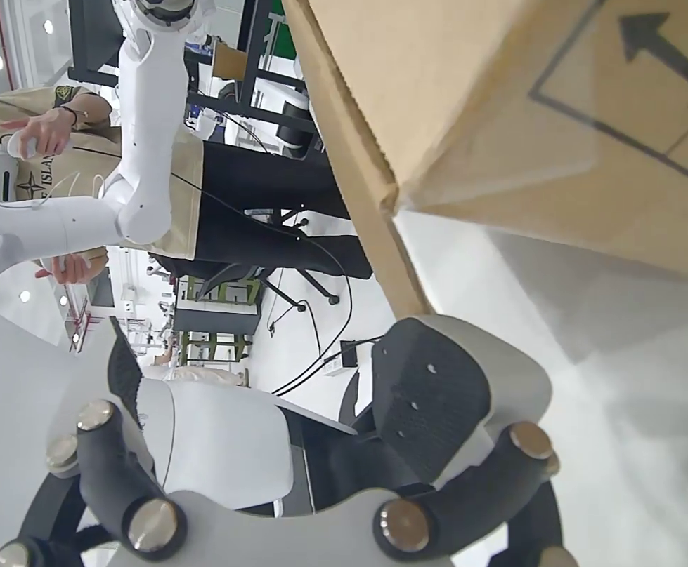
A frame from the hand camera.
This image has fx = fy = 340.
Input: the depth at the point at [575, 255]? I need it in millimetres. Format: JSON
Output: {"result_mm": 191}
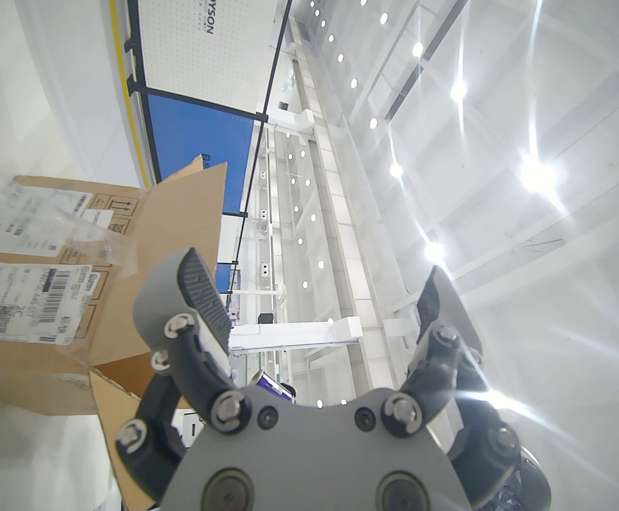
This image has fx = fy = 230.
Input: the depth at the point at [536, 405]? I need it in millimetres. Format: JSON
Output: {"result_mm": 2913}
